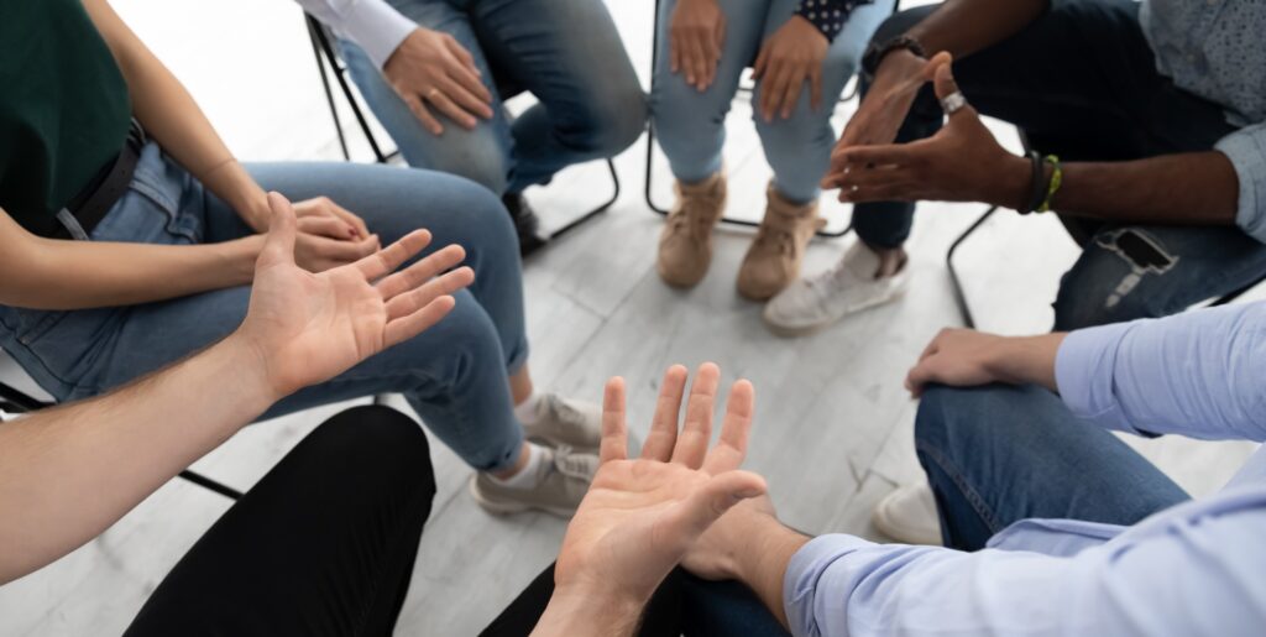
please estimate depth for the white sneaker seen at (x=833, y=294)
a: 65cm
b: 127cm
b
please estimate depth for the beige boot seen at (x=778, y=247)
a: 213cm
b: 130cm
b
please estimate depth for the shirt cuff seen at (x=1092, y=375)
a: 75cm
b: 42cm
a
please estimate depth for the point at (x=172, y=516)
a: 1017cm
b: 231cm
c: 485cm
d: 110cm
d
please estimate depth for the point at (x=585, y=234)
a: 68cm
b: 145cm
b
